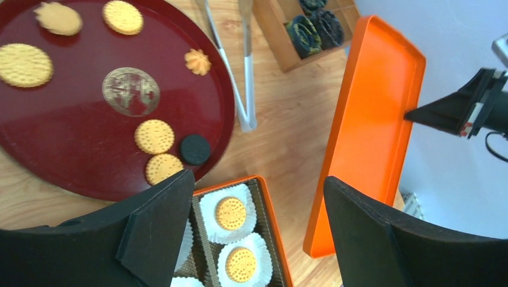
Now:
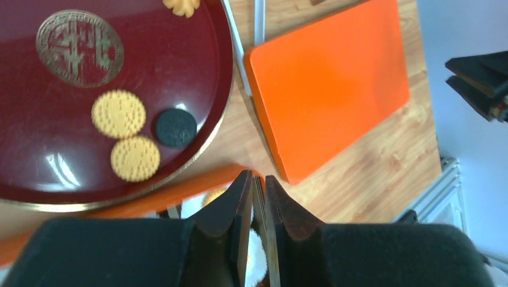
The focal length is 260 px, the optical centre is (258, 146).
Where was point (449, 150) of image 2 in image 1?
[407, 188]
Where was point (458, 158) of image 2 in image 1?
[415, 193]
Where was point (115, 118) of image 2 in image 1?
[152, 138]
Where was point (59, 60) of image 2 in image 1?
[116, 97]
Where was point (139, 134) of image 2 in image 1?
[169, 151]
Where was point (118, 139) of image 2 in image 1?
[153, 154]
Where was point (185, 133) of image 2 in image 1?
[202, 152]
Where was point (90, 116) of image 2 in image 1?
[133, 136]
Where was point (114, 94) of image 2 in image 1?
[152, 121]
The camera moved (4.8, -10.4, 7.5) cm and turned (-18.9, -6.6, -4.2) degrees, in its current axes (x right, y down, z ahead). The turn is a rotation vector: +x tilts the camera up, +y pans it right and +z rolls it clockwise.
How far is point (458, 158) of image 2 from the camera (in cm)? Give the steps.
Same point in image 1: (415, 193)
Lens distortion: small
With the camera's turn undone = (415, 193) rotated by (18.9, 6.6, 4.2) degrees = (456, 120)
Shift in y = 120 − 158 = -38 px
Pixels from centre = 120 − 146 = -26 px
Depth = (focal length × move down − pixels from centre × move ahead) / shift = (260 × (-10.4) − (-26) × 7.5) / (-38) = (-2704 − (-195)) / (-38) = -2509 / (-38) = 66.0 cm
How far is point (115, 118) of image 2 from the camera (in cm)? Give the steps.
Same point in image 1: (152, 138)
Lens distortion: small
With the camera's turn undone = (152, 138) rotated by (18.9, 6.6, 4.2) degrees = (184, 43)
Shift in y = 43 − 118 = -75 px
Pixels from centre = 43 − 146 = -103 px
Depth = (focal length × move down − pixels from centre × move ahead) / shift = (260 × (-10.4) − (-103) × 7.5) / (-75) = (-2704 − (-772.5)) / (-75) = -1931.5 / (-75) = 25.8 cm
